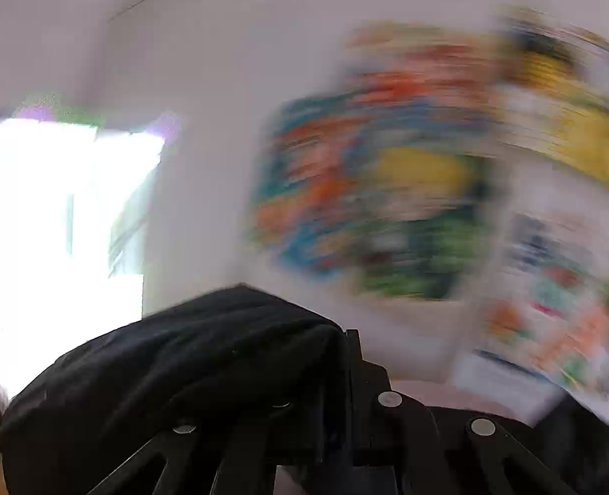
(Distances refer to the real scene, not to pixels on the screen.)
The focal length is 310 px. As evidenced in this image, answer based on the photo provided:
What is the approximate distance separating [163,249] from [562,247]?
3.287 ft

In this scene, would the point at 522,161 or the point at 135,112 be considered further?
the point at 135,112

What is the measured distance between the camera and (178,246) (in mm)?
831

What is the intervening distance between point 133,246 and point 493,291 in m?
1.071

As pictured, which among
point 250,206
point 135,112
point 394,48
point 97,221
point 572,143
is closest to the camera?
point 572,143

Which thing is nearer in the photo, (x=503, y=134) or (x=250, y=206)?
(x=503, y=134)

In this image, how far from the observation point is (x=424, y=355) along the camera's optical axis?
1.708 ft

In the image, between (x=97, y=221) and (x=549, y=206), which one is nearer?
(x=549, y=206)

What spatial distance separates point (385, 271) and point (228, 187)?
41.8 centimetres

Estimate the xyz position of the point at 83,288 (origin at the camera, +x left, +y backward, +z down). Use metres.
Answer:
(1.090, -1.202, 0.189)

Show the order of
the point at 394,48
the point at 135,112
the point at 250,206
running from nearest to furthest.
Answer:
the point at 394,48, the point at 250,206, the point at 135,112

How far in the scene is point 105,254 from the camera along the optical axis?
1074 mm

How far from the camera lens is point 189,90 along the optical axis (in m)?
0.765

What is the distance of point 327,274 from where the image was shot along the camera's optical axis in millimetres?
604

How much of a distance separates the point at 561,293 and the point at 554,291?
16 millimetres

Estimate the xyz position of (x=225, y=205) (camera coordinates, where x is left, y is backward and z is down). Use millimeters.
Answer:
(195, -725, -102)

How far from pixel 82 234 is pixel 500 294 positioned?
1.535 m

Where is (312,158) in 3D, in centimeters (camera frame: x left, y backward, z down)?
(-1.4, -59.9, -17.9)

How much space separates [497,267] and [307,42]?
61.4cm

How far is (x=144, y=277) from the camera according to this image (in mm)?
942

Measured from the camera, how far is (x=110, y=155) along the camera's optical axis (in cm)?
98.3

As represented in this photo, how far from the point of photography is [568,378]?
1.245 ft

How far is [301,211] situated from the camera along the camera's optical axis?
0.621m
